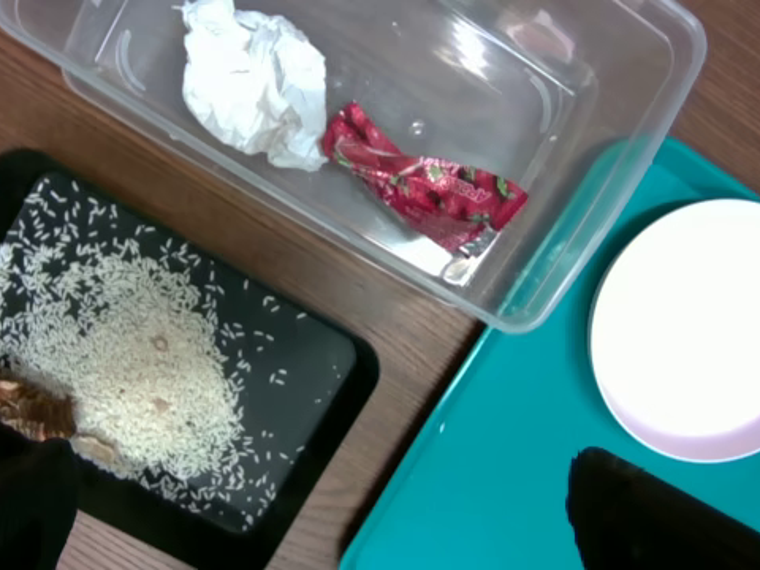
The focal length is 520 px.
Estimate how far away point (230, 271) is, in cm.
35.2
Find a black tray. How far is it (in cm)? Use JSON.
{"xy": [309, 412], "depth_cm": 36.6}
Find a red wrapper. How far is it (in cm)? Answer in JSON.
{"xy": [453, 200], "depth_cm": 30.7}
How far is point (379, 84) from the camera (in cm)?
34.5
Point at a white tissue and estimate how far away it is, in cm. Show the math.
Location: (255, 64)
Opposite edges: (184, 85), (323, 85)
Apparent size = 323 - 184 = 139 px
True size ≈ 8.3 cm
Depth = focal length × true size / apparent size = 520 × 8.3 / 139 = 31.1 cm
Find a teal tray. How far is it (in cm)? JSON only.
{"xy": [467, 513], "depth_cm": 37.9}
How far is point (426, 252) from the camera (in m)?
0.361
